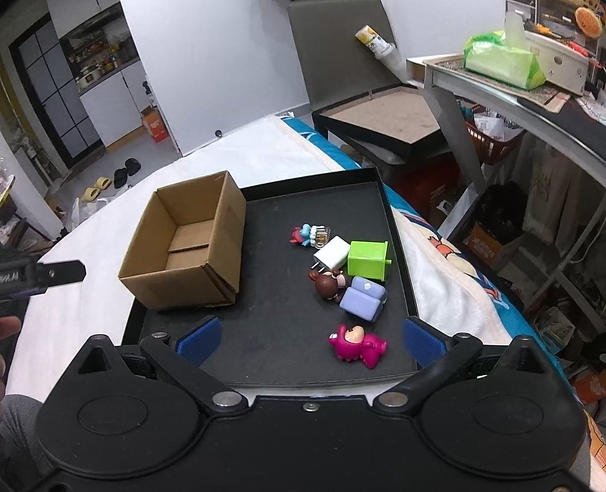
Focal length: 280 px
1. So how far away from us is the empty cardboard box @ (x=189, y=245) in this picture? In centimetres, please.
The camera is 45.1 cm from the empty cardboard box @ (x=189, y=245).
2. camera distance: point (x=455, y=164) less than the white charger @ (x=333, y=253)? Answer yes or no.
No
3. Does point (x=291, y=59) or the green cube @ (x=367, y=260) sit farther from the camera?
I think point (x=291, y=59).
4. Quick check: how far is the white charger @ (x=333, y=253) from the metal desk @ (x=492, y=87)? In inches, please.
Around 11.8 in.
